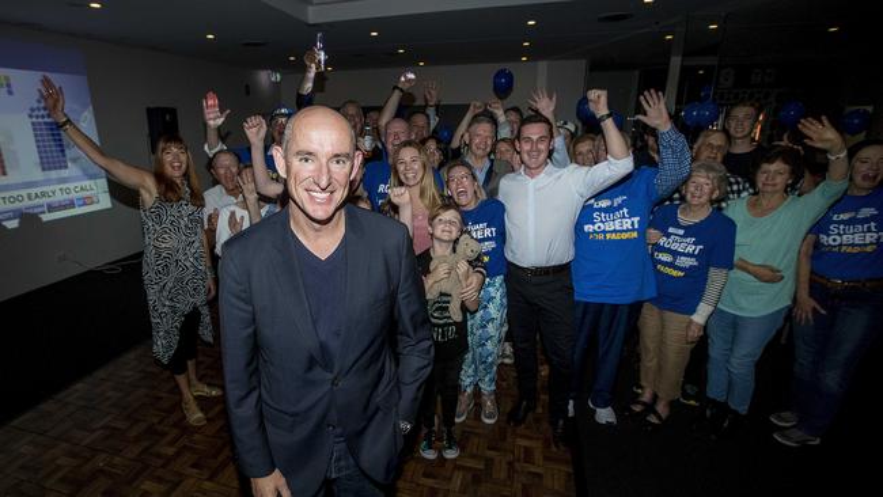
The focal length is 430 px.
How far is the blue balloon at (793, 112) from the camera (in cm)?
452.3
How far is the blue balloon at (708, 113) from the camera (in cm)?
428.5
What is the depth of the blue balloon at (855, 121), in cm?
459.0
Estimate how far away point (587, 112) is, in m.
4.64
